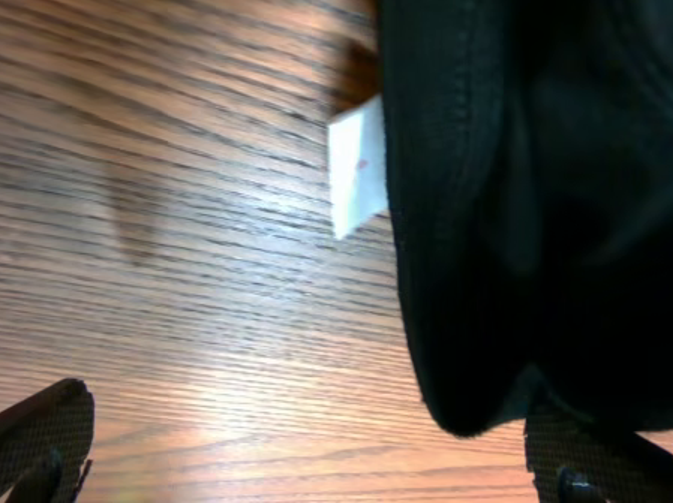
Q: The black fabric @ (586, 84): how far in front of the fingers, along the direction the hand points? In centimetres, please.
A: 1.9 cm
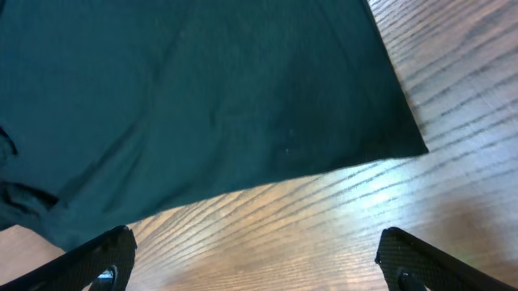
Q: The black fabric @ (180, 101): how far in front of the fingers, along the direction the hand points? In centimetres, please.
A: 13.0 cm
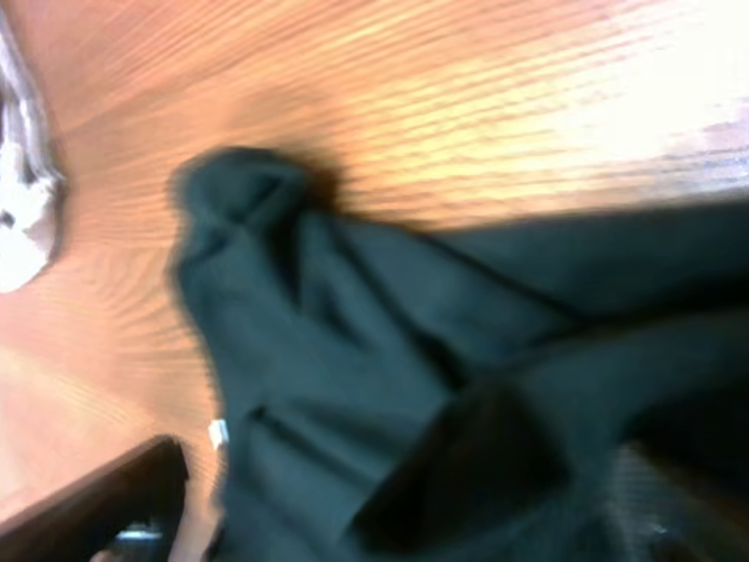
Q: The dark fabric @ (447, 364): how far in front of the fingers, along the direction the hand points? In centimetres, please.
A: 6.8 cm
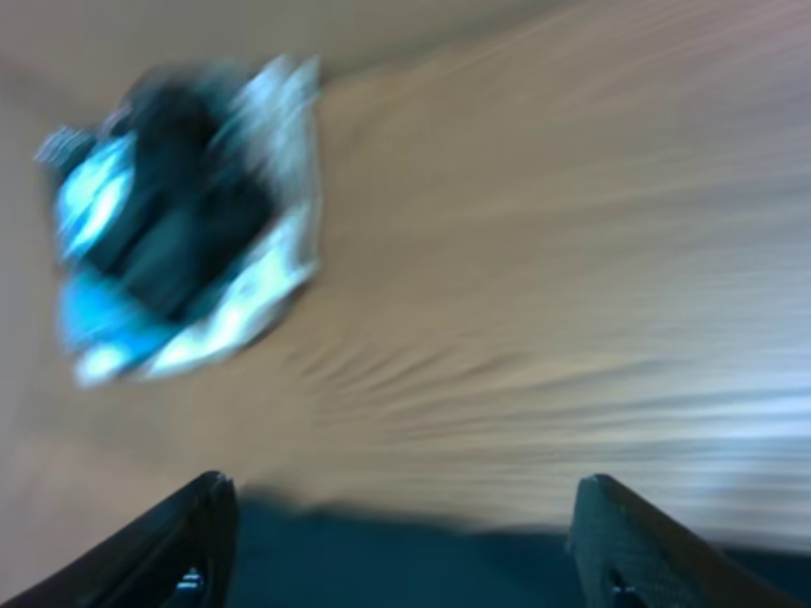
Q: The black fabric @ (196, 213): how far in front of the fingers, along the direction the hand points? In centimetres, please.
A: 31.5 cm
